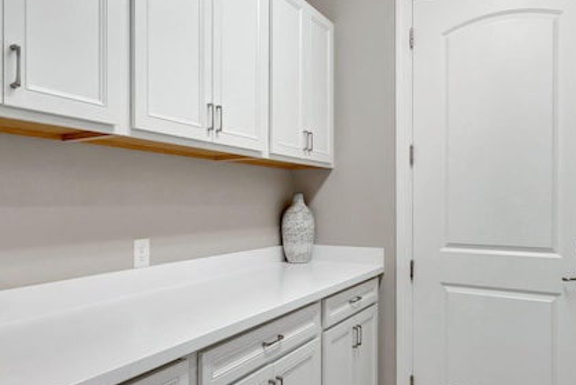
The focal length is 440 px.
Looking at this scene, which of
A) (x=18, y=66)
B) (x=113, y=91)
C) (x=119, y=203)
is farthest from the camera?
(x=119, y=203)

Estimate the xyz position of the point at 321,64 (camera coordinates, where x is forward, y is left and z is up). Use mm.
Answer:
(2528, -202, 748)

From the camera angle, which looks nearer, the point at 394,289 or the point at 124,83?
the point at 124,83

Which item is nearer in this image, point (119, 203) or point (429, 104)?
point (119, 203)

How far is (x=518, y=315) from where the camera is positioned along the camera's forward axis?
2.10m

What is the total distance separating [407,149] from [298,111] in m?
0.65

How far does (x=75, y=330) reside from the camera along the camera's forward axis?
135cm

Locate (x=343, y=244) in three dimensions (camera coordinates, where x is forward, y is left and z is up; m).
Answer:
(2.63, -0.34, -0.31)

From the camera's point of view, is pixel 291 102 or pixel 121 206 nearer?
pixel 121 206

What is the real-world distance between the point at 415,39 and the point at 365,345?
1.68m

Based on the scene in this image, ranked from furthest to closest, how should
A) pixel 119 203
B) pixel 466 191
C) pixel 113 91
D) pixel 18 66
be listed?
pixel 466 191 → pixel 119 203 → pixel 113 91 → pixel 18 66

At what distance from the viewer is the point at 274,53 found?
2.12 meters

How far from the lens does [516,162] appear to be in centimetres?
209

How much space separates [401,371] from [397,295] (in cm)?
41

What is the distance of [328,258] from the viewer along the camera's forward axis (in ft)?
8.78

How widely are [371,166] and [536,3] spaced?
1.18 m

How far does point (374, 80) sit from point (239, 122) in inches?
39.7

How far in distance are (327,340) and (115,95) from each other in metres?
1.29

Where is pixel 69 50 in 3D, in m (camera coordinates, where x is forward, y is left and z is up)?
(1.29, 0.61, 0.40)

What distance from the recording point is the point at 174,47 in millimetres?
1592

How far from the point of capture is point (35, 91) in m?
1.22

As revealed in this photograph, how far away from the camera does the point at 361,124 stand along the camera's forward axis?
257 centimetres

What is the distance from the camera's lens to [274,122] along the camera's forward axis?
212 centimetres
